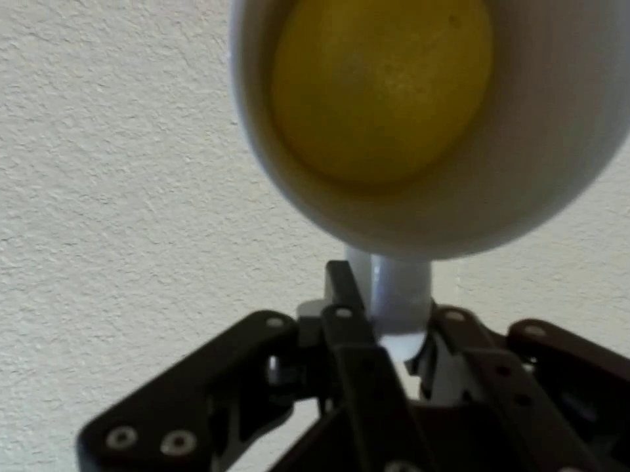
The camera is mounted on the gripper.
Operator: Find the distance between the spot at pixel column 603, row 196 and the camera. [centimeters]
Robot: Roughly 43.3 cm.
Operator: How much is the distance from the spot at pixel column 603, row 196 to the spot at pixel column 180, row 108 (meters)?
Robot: Looks like 0.367 m.
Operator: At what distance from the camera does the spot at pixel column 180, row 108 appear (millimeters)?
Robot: Depth: 372 mm.
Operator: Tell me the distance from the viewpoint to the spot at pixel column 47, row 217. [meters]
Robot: It's 0.352 m away.
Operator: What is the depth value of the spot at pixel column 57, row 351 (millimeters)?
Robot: Maybe 354 mm.
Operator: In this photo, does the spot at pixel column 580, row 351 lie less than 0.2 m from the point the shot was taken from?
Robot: yes
